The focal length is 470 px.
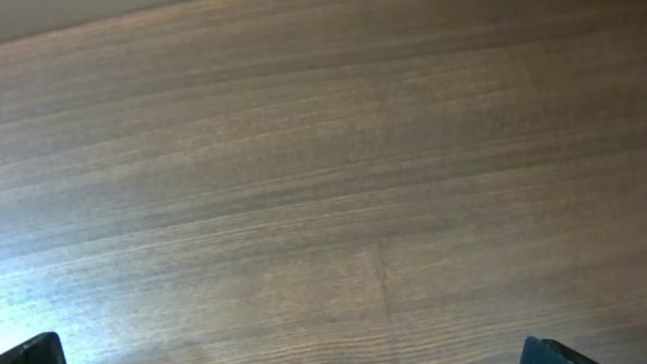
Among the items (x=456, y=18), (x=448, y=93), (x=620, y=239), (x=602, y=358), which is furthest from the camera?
(x=456, y=18)

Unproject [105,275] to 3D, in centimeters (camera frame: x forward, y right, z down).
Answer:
(38.2, -18.0, 7.8)

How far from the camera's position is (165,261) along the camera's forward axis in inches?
15.13

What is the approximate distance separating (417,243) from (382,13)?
227 millimetres

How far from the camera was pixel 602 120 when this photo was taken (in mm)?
413

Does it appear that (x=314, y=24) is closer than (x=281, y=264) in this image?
No

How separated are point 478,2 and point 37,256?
18.27 inches

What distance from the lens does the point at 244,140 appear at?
16.52 inches

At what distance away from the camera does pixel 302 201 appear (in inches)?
15.67

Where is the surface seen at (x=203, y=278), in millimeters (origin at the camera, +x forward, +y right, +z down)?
(378, -97, 78)

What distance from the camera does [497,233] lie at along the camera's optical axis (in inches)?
15.07

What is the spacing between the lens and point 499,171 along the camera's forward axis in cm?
40.1

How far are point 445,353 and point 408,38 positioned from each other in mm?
280

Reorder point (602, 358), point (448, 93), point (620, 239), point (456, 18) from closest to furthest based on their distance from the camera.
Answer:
point (602, 358) → point (620, 239) → point (448, 93) → point (456, 18)

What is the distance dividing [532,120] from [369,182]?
153 mm

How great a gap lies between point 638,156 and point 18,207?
53.4 centimetres

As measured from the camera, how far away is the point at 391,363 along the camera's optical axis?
35.2 cm

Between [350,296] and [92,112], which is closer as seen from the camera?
[350,296]

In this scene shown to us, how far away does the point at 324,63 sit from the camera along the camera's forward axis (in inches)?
17.46

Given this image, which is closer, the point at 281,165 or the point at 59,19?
the point at 281,165

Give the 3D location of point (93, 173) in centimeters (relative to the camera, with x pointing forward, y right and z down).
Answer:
(41.4, -20.5, -0.7)

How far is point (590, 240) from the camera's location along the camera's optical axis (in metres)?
0.378

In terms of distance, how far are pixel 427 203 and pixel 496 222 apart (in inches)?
2.20
